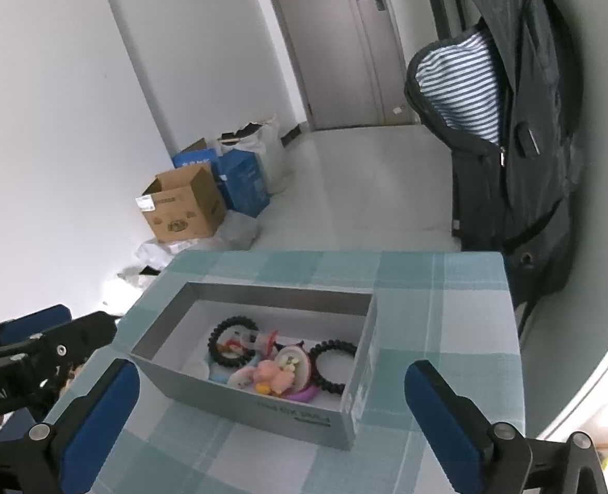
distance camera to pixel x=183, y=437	21.5 cm.
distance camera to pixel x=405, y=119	217.2 cm.
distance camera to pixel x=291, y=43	208.4 cm.
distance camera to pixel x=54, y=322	16.6 cm.
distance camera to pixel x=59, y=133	79.9 cm.
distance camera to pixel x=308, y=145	219.4 cm.
